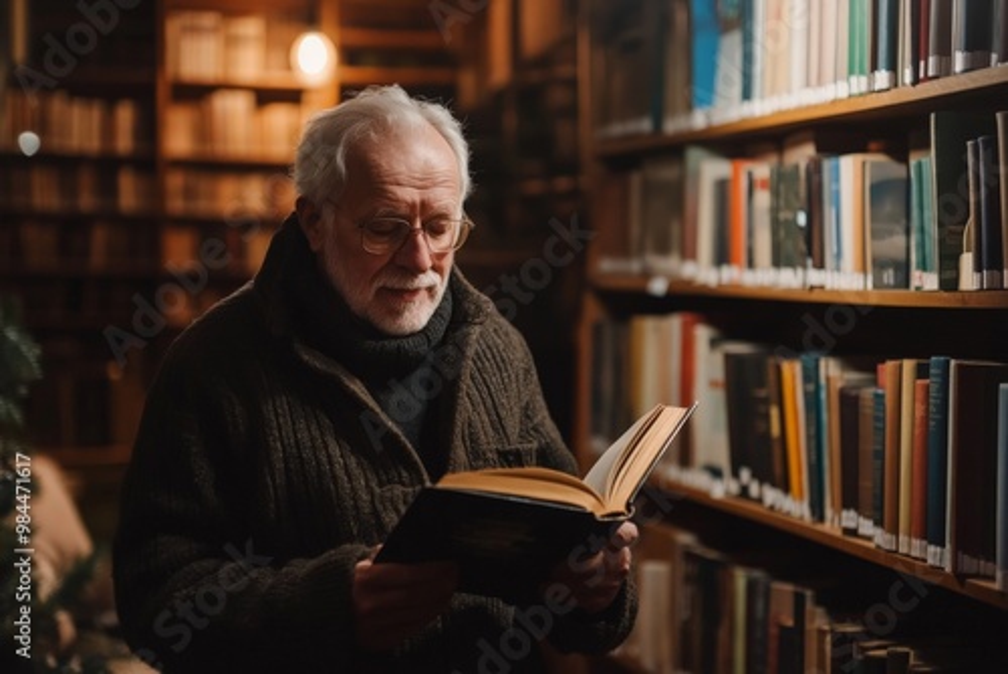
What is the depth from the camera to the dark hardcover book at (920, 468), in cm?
208.2
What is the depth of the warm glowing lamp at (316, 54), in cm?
568.8
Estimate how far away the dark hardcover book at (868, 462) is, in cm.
226.4
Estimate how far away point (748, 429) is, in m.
2.703
